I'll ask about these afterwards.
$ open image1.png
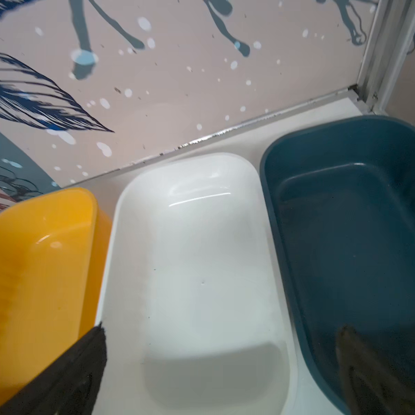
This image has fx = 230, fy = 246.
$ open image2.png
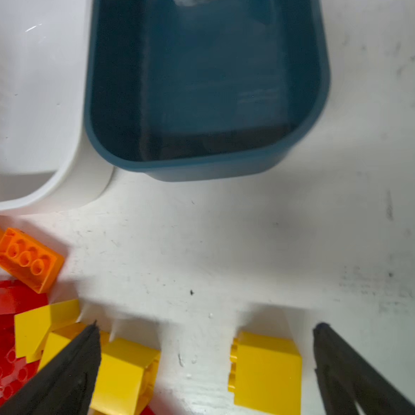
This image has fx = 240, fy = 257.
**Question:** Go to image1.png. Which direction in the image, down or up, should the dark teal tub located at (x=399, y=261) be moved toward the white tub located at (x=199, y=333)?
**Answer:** down

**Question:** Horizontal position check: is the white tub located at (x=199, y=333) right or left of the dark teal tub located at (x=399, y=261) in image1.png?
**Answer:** left

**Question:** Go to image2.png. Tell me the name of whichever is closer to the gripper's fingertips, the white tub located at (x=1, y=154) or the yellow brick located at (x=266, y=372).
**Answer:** the yellow brick

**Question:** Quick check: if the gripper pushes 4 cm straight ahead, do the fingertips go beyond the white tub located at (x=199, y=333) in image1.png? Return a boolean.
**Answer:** false

